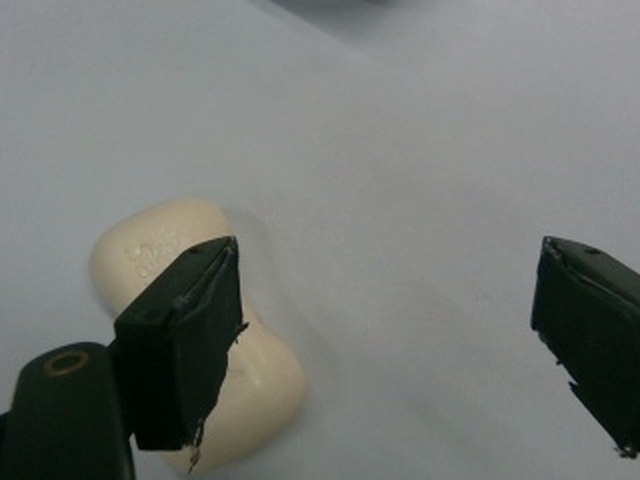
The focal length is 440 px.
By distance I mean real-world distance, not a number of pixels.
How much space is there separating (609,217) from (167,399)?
202mm

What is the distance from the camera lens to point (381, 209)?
0.19 m

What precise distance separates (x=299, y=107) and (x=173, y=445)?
0.17 m

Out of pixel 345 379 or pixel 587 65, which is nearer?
pixel 345 379

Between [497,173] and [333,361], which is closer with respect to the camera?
[333,361]

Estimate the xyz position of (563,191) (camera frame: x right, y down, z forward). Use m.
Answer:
(0.114, -0.023, 0.196)

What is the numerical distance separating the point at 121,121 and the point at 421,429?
0.618 feet

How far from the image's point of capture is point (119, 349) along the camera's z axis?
0.07 meters

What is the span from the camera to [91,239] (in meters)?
0.19

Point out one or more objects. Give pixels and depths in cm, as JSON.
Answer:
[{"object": "soap", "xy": [253, 377], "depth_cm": 13.7}]

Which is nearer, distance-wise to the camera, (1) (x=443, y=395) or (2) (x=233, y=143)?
(1) (x=443, y=395)

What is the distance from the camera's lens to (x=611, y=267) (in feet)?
0.26

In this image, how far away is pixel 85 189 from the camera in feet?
0.64

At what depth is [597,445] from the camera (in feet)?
0.52

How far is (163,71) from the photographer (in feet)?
0.72

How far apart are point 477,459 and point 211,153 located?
6.63 inches

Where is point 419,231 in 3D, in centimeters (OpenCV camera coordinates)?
(4.4, -0.4, 18.9)

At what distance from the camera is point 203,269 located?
0.274 ft
